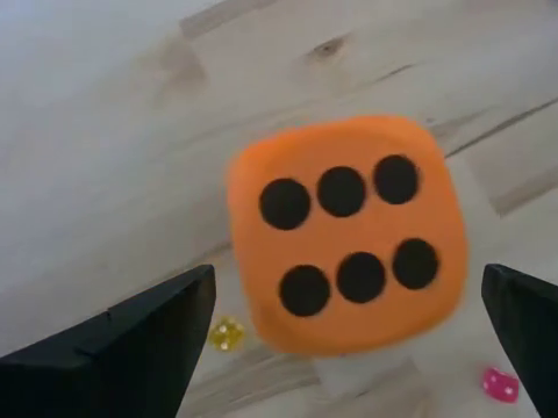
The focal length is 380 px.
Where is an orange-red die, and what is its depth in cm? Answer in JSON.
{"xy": [343, 233], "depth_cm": 12.4}
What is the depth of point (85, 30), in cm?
19.8
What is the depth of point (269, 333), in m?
0.127
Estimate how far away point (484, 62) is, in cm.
21.4
